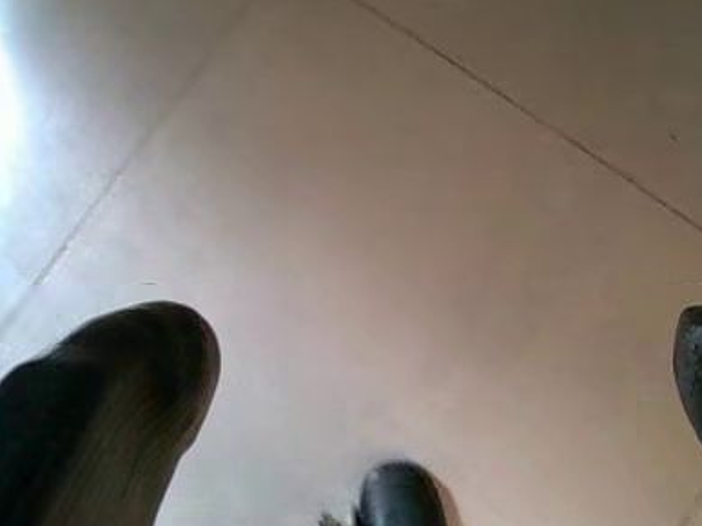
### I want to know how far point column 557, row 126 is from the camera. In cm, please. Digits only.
62.3

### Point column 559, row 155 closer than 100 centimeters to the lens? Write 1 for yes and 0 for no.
1

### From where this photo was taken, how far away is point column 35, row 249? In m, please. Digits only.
0.699

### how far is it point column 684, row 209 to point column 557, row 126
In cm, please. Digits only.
12.8

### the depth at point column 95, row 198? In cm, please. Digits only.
69.2

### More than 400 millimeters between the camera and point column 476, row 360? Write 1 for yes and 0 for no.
1

